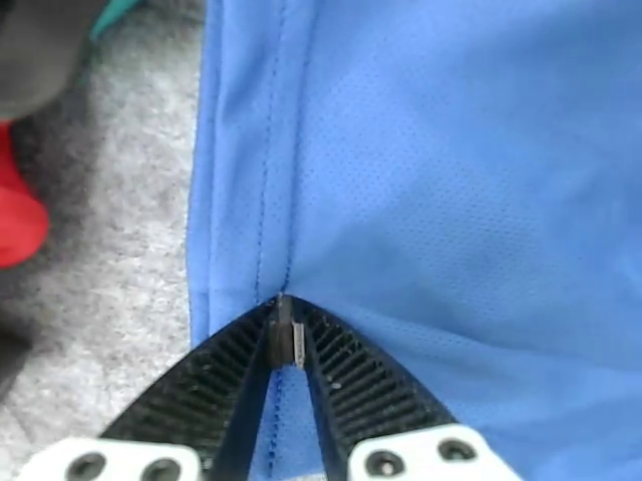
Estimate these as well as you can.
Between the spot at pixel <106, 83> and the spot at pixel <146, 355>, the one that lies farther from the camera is the spot at pixel <146, 355>.
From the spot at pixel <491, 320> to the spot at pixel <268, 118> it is 0.076 meters.
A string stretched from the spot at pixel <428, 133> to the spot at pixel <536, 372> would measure 0.072 meters.
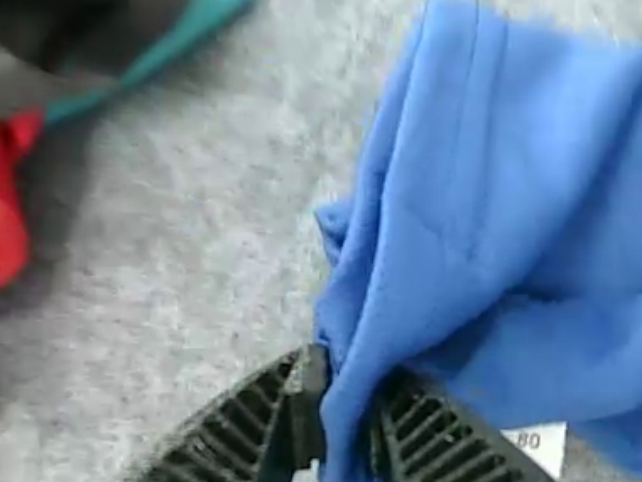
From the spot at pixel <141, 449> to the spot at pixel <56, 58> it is 0.096 meters.
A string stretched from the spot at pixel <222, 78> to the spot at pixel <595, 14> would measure 0.099 meters.
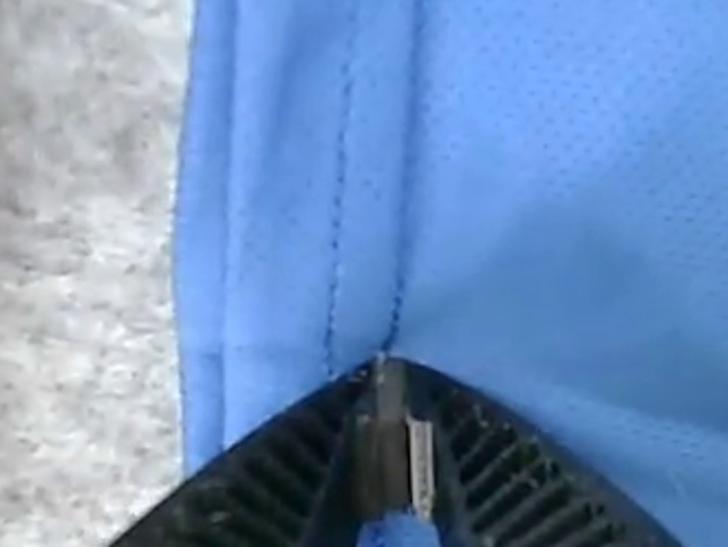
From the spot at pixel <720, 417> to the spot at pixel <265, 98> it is 0.065 meters.
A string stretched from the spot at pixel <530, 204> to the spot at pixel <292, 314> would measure 0.030 meters.
